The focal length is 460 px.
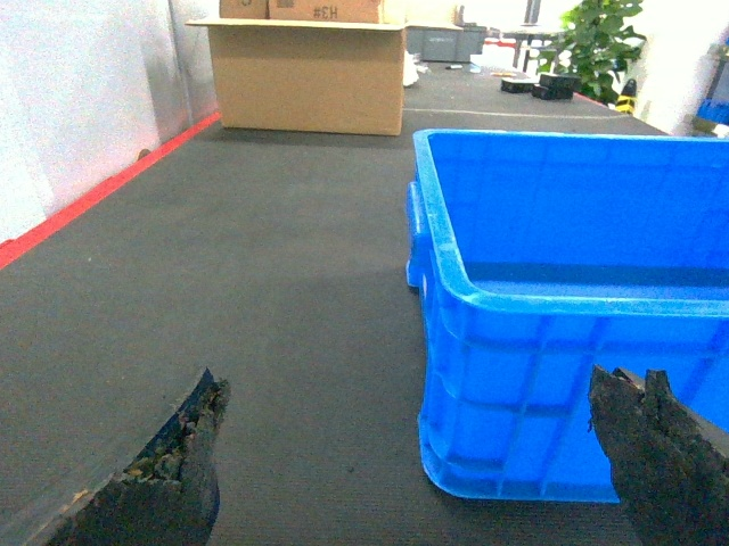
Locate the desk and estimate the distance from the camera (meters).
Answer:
(263, 284), 0.538 meters

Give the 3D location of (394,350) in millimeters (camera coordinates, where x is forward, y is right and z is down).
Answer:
(440, 19, 64)

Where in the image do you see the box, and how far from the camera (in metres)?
[547, 375], 0.249 metres

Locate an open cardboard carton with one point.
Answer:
[311,73]

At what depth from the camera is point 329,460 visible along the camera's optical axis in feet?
1.102

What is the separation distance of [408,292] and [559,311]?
31.3 cm

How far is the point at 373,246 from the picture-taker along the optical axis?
0.628 meters

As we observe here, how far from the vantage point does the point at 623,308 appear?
0.220 m

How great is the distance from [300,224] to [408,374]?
13.96 inches

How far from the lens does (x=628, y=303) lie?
0.222 metres

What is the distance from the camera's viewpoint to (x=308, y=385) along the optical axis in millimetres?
399

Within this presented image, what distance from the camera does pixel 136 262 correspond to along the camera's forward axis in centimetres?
58.0

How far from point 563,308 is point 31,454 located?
1.235 feet

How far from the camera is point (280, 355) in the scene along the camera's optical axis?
0.431 meters

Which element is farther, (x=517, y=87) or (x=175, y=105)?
(x=517, y=87)

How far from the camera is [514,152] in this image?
0.495m

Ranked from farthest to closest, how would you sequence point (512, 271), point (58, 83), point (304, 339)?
point (58, 83), point (512, 271), point (304, 339)

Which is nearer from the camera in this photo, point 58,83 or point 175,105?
point 58,83

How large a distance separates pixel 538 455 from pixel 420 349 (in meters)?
0.170

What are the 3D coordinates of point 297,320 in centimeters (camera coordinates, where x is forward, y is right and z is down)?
(47.8, -7.9, 3.8)
